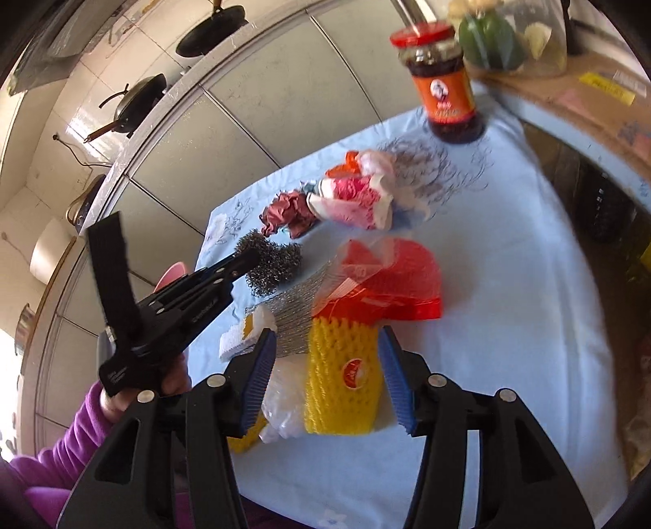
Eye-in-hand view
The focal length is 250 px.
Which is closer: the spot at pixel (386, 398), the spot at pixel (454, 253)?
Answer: the spot at pixel (386, 398)
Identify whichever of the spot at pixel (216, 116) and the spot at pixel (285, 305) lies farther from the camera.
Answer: the spot at pixel (216, 116)
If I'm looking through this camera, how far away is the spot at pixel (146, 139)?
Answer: 56.4cm
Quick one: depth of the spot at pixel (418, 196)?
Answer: 22.8cm
